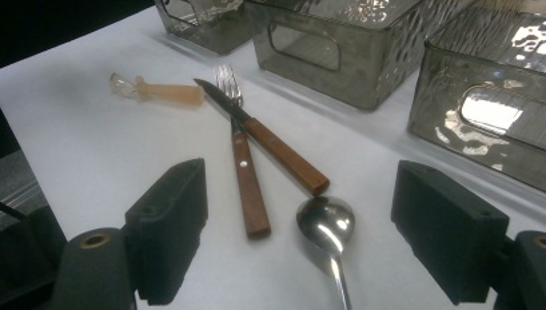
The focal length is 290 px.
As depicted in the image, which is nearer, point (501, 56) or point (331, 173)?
point (331, 173)

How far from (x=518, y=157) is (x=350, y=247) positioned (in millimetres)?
122

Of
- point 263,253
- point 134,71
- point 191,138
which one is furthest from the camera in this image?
point 134,71

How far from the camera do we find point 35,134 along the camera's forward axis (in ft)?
1.02

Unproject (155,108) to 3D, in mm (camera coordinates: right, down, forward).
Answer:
(-126, -50, 312)

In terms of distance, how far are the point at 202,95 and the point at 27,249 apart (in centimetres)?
22.9

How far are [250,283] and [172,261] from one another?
0.380ft

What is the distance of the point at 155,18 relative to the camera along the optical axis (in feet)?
1.60

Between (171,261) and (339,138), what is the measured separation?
0.650 ft

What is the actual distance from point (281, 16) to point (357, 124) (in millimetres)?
118

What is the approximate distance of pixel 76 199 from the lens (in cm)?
23.9

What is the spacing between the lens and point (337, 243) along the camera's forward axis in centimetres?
17.3

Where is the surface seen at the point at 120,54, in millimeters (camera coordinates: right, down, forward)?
(-218, -144, 414)

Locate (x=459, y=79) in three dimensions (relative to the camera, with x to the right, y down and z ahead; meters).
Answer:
(0.117, -0.047, 0.181)

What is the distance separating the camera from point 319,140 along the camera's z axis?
9.73 inches

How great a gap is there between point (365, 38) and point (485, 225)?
18.2cm

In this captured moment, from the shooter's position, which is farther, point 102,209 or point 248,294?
point 102,209

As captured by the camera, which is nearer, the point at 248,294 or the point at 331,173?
the point at 248,294

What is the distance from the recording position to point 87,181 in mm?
252

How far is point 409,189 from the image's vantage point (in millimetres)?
90

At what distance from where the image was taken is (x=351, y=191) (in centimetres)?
20.9

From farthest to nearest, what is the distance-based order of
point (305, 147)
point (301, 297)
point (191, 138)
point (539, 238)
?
point (191, 138), point (305, 147), point (301, 297), point (539, 238)

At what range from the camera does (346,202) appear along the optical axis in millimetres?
203
